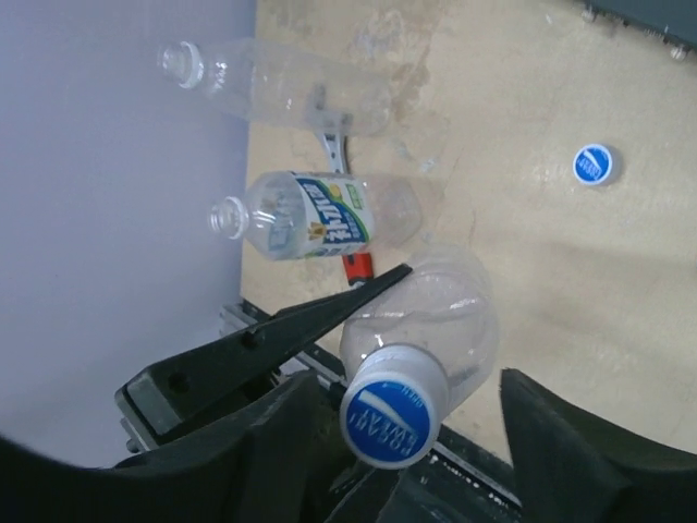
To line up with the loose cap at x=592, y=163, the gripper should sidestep right.
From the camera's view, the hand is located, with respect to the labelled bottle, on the right.
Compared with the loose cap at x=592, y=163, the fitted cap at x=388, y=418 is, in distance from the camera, closer.
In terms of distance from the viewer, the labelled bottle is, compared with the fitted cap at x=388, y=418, farther.
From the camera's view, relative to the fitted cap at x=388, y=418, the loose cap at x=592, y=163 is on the right.
